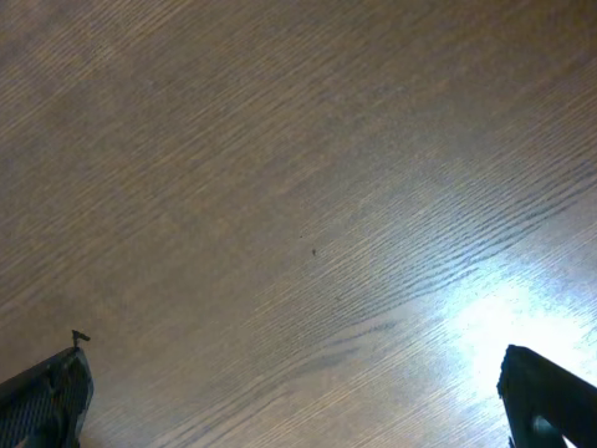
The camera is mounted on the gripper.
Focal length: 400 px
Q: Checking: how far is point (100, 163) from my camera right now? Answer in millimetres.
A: Somewhere near 275 millimetres.
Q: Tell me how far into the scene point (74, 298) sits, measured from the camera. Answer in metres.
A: 0.288 metres.
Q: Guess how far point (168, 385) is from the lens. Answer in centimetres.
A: 30.5 centimetres from the camera.
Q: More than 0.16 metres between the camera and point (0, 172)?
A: yes
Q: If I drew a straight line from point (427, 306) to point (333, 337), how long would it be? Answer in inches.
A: 3.0 inches or so.
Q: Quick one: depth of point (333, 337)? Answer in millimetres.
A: Roughly 310 millimetres.
